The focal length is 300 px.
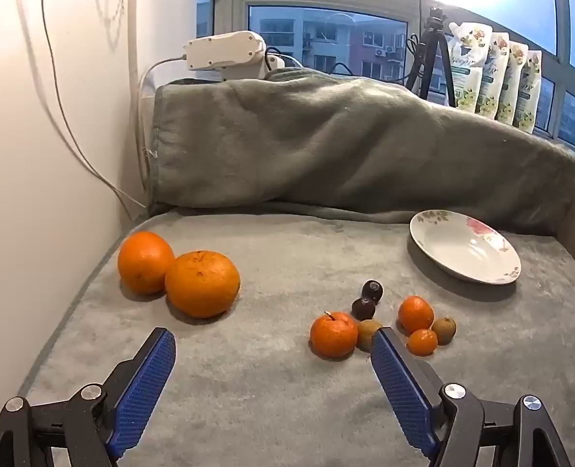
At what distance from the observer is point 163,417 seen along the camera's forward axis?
174 millimetres

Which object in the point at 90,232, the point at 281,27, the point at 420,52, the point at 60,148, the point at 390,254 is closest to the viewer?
the point at 60,148

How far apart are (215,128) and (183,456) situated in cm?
39.5

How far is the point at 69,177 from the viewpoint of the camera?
0.266 meters

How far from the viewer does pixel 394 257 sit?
375 millimetres

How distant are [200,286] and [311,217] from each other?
242mm

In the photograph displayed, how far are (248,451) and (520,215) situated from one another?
59.5 centimetres

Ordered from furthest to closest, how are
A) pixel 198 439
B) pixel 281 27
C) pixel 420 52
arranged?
pixel 281 27
pixel 420 52
pixel 198 439

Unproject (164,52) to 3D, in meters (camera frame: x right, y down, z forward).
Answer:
(-0.222, -0.342, 0.444)

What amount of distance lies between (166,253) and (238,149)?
189mm

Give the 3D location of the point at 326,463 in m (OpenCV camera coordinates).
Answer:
(0.029, 0.155, 0.155)

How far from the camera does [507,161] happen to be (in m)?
0.404

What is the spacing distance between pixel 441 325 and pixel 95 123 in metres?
0.460

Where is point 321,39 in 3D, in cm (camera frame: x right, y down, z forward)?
(14.3, -76.1, 97.8)

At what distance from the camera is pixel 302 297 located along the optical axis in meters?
0.304

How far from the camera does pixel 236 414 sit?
18.6cm

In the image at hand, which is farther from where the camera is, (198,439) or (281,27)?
(281,27)

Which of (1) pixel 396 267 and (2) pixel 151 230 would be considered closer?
(1) pixel 396 267

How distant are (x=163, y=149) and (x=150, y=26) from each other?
237 mm

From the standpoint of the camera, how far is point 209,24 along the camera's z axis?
0.864 m

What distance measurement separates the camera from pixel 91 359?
0.206m

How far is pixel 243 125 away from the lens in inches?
15.59

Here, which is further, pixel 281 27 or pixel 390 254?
pixel 281 27
